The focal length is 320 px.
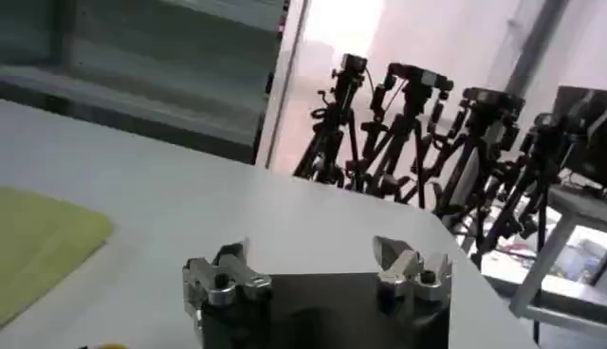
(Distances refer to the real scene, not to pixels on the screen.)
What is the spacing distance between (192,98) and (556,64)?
1.649 meters

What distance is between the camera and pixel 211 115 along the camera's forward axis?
3.723ft

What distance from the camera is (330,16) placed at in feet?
4.381

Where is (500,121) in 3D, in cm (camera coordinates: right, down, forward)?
(71.0, -21.6, 114.6)

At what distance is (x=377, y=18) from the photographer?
1.376 meters

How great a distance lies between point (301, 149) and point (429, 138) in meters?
0.552

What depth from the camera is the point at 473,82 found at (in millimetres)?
1513

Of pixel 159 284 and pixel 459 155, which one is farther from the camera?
pixel 459 155

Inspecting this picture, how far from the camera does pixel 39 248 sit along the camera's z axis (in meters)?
0.278

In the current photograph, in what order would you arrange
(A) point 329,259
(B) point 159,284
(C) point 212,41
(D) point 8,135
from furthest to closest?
1. (C) point 212,41
2. (D) point 8,135
3. (A) point 329,259
4. (B) point 159,284

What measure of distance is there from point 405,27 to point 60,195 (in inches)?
57.35

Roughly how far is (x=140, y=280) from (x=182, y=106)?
0.970 metres

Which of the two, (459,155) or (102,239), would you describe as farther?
(459,155)

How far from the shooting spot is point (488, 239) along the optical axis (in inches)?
50.28

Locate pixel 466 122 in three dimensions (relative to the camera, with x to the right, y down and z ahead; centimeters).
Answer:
(61.9, -22.5, 121.6)

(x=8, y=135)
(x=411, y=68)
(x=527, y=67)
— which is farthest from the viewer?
(x=527, y=67)

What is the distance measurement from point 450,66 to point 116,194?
1.529 m

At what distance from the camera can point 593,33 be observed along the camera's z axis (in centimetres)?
140.0

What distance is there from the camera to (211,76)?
131.7 centimetres

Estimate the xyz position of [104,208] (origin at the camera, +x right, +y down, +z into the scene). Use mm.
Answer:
(-233, 32, 358)

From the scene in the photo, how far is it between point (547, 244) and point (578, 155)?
42.3 cm

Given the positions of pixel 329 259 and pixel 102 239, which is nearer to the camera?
pixel 102 239

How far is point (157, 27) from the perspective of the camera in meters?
1.260
